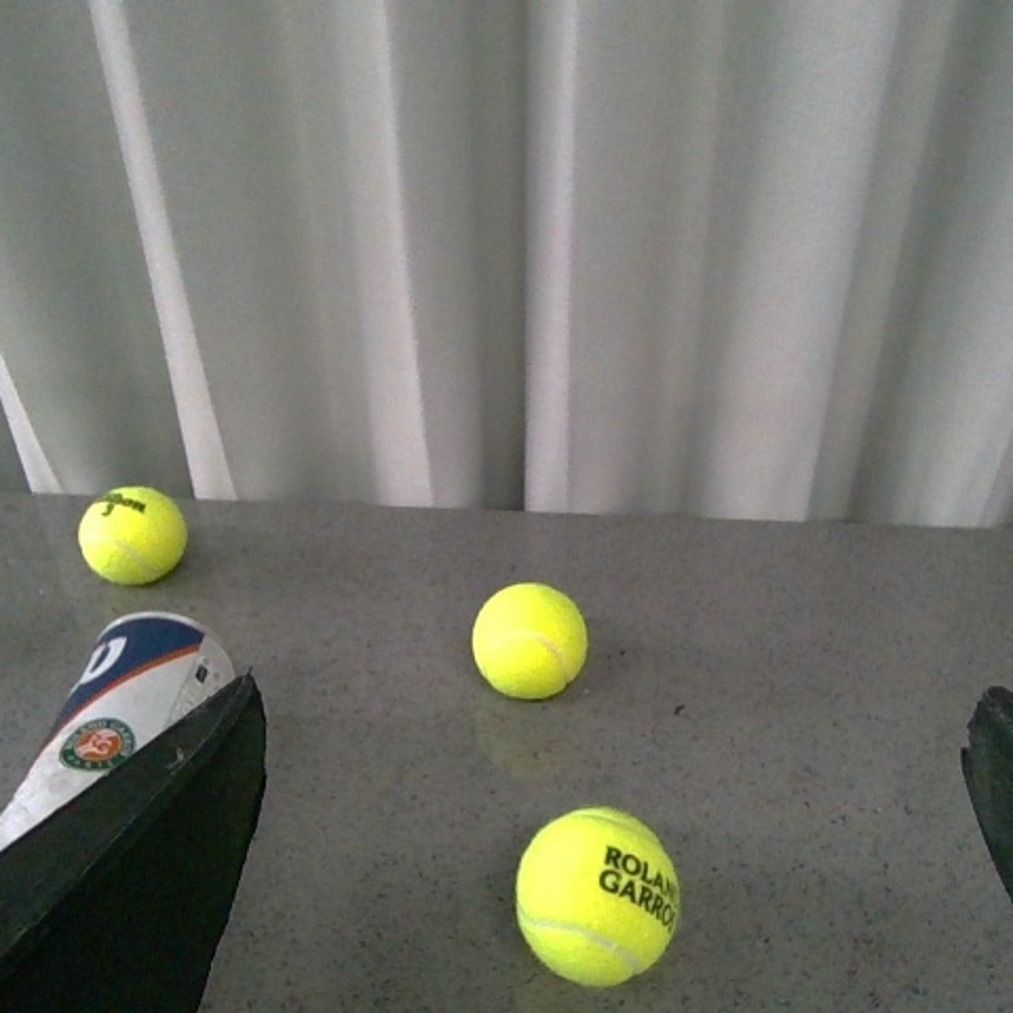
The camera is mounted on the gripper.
1. Can I get the width of the ball near <600, 895>? Give it in inches. Digits only.
2.6
